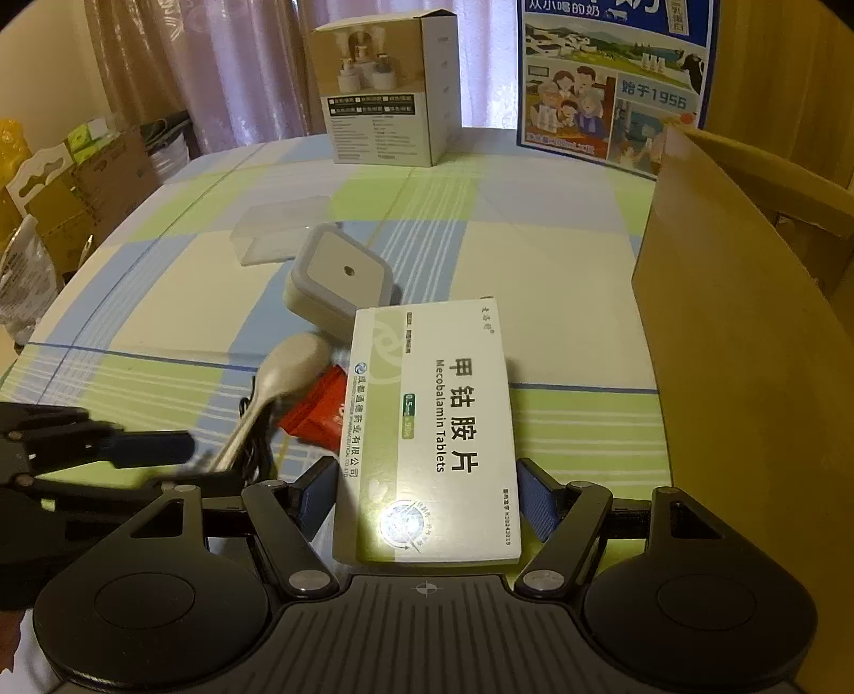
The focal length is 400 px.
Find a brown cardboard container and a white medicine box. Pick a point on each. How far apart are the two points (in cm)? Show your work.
Brown cardboard container: pixel (748, 347), depth ~ 10.8 cm
White medicine box: pixel (433, 427), depth ~ 13.8 cm
Gap across the image ~ 11.6 cm
Depth gap = 13.8 - 10.8 = 3.0 cm
Total distance = sqrt(gap across the image**2 + depth gap**2) = sqrt(11.6**2 + 3.0**2) = 12.0 cm
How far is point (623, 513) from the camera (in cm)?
8.4
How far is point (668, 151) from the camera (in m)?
0.17
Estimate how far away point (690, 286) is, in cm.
16.1
